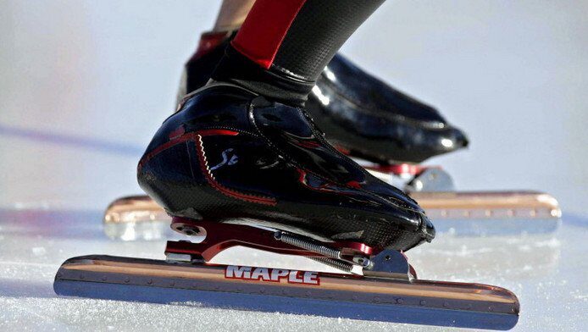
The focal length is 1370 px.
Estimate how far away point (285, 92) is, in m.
1.241
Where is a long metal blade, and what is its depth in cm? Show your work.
Position in the image: (291, 293)
Edges: (57, 276), (518, 310)
Apparent size = √((518 - 57)² + (310 - 276)²) = 462 px
Physical size ≈ 40.8 cm
Depth = focal length × physical size / apparent size = 1370 × 40.8 / 462 = 121.0 cm
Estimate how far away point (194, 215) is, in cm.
125.5
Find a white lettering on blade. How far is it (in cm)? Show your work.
Position in the image: (271, 274)
Edges: (224, 271), (319, 279)
Apparent size = √((319 - 224)² + (279 - 271)²) = 95 px
Physical size ≈ 8.5 cm
Depth = focal length × physical size / apparent size = 1370 × 8.5 / 95 = 122.6 cm
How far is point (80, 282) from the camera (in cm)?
122.4
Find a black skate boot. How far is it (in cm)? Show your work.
Position in the image: (270, 174)
Edges: (156, 134), (433, 228)
Apparent size = √((433 - 156)² + (228 - 134)²) = 293 px
Physical size ≈ 26.1 cm
Depth = focal length × physical size / apparent size = 1370 × 26.1 / 293 = 122.0 cm
